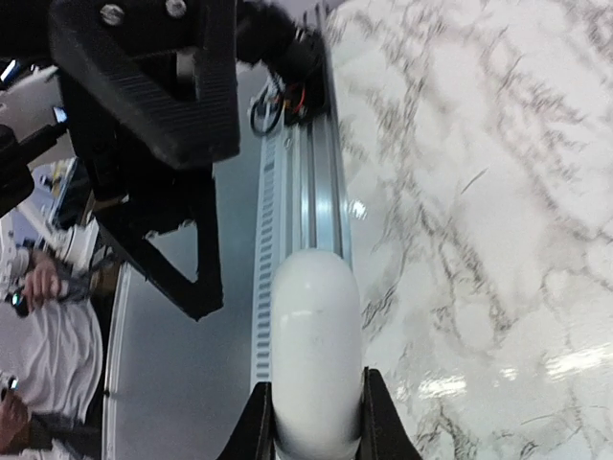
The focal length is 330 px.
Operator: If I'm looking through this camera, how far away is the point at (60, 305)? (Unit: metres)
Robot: 0.760 meters
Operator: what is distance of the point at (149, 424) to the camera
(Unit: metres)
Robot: 0.405 meters
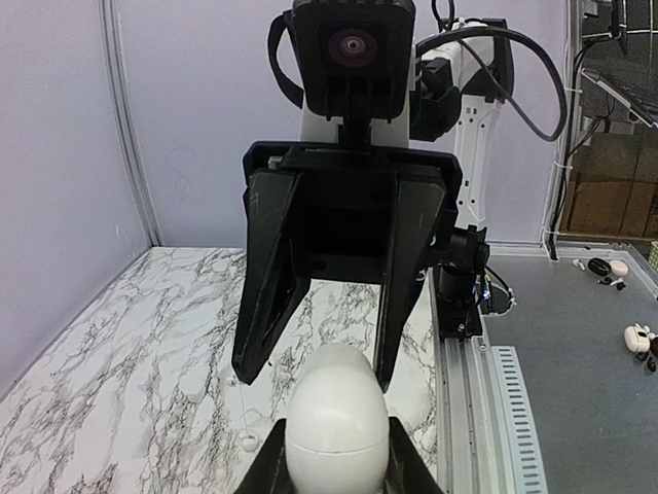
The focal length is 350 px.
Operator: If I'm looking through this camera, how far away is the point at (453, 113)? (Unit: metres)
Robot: 0.249 meters
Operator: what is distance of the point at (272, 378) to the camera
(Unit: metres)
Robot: 0.457 meters
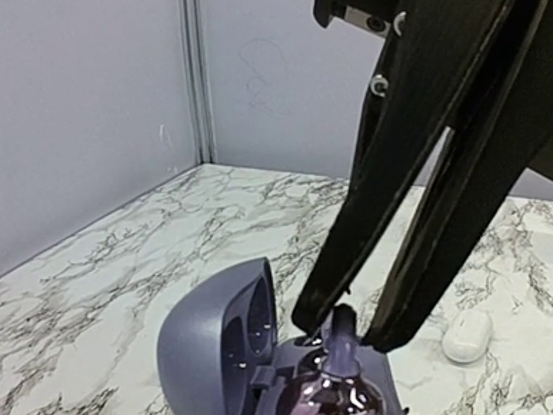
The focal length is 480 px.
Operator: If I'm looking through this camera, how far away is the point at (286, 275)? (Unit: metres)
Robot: 0.566 meters
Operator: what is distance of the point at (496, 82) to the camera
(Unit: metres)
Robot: 0.071 meters
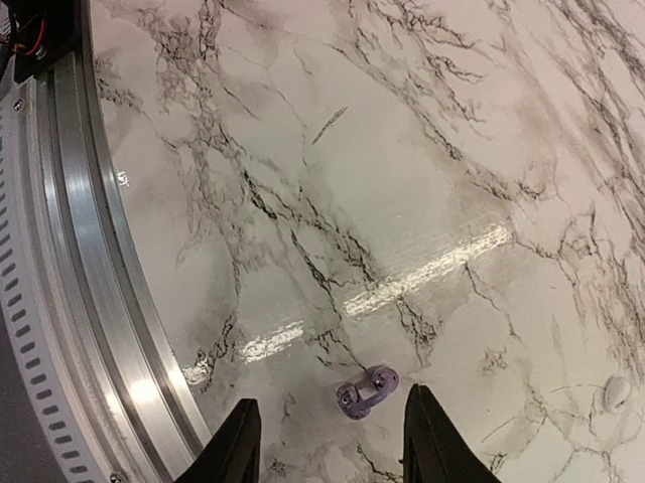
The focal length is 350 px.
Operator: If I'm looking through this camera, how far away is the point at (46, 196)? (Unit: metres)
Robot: 0.178 meters
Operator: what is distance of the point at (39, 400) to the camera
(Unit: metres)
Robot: 0.159 meters
